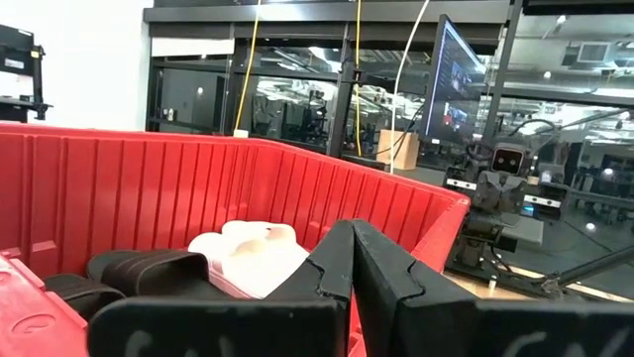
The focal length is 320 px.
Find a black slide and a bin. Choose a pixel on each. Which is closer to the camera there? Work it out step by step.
Black slide: at (157, 273), depth ≈ 37.1 cm
Bin: at (106, 189), depth ≈ 42.7 cm
Comparison: 37.1 < 42.7
Closer to the camera: black slide
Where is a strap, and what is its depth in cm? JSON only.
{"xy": [124, 272], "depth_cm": 37.4}
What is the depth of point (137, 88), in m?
5.028
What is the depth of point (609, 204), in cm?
306.0
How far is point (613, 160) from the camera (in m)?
3.032
